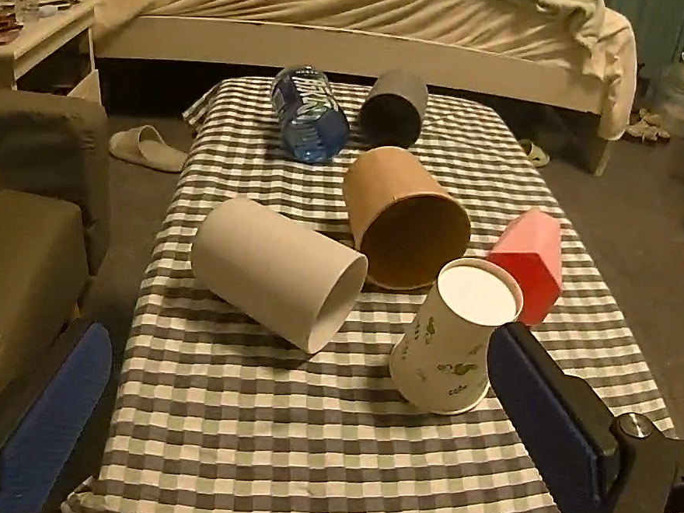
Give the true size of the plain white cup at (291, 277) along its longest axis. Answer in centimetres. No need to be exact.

12cm

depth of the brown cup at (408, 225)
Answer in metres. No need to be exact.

0.40m

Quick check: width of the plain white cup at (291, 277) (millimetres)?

66mm

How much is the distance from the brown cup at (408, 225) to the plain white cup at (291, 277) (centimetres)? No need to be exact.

15cm

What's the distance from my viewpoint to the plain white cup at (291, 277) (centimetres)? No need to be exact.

28cm

